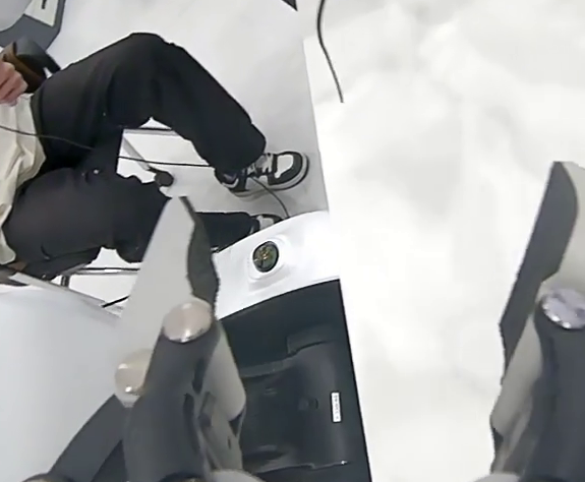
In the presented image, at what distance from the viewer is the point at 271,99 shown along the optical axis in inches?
53.72

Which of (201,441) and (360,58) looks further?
(360,58)

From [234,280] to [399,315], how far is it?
493 mm

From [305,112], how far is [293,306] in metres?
0.701

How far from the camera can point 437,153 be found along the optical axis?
0.946 feet

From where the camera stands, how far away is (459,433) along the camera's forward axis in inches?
10.02

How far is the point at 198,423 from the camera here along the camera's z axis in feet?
0.257

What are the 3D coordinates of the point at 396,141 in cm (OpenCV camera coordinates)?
(6.6, -6.2, 31.4)

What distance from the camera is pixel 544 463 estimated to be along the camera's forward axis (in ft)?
0.205

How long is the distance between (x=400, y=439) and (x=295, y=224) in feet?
1.531

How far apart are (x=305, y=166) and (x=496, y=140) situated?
0.916 m

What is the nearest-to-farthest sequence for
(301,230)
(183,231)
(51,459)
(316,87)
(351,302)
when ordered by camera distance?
(183,231)
(351,302)
(316,87)
(51,459)
(301,230)

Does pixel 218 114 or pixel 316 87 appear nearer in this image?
pixel 316 87

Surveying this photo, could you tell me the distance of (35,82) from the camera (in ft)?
3.482

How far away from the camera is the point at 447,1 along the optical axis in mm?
297

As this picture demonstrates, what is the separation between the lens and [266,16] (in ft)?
4.800

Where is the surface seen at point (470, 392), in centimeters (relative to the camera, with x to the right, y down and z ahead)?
(9.0, 7.9, 25.3)

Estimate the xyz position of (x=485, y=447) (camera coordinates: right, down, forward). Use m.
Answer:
(0.094, 0.103, 0.243)

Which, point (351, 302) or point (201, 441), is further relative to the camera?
point (351, 302)

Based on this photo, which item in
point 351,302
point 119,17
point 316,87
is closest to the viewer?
point 351,302

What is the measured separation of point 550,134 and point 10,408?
0.414 m

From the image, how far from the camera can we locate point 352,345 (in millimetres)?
315

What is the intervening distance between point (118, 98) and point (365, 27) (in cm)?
71.9
